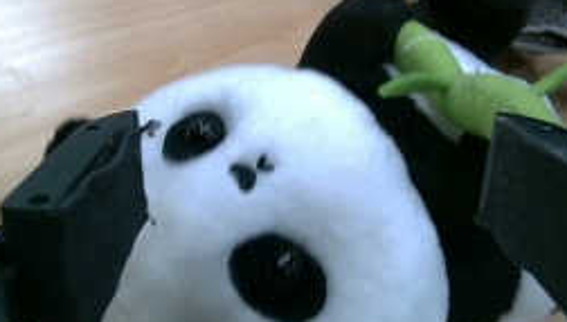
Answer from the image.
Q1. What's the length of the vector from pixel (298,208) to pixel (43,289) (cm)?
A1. 8 cm

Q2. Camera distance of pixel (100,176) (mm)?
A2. 78 mm

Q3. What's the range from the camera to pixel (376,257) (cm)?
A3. 14 cm

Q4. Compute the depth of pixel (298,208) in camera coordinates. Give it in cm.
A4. 14 cm

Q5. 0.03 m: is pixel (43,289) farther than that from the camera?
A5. yes

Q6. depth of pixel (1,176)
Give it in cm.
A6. 23 cm

